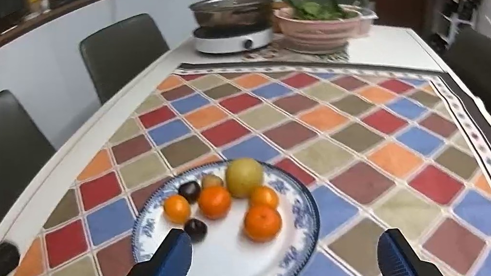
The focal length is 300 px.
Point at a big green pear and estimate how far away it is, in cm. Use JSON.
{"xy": [244, 178], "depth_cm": 34.4}
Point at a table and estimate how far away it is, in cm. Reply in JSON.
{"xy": [390, 44], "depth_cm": 86.9}
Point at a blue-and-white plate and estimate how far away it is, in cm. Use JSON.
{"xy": [294, 253], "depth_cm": 28.8}
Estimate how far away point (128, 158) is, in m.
0.441
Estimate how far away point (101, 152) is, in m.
0.459
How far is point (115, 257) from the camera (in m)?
0.292
